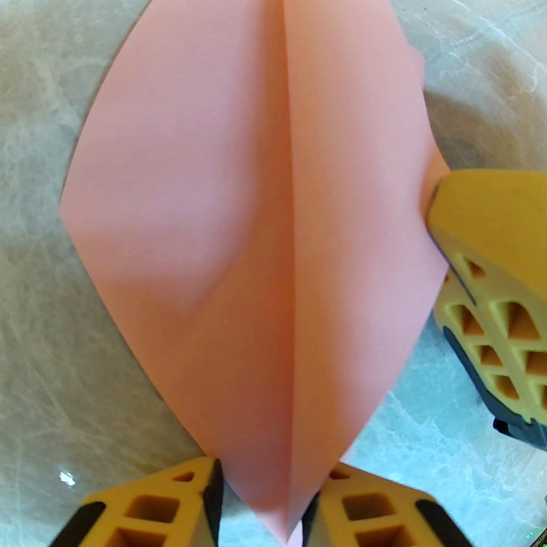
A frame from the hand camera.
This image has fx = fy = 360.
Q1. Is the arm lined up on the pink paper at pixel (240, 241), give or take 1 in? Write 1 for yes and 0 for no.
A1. 0

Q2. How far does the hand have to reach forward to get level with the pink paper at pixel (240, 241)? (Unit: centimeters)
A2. 2

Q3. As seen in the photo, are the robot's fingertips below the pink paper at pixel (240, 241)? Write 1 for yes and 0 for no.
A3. 1

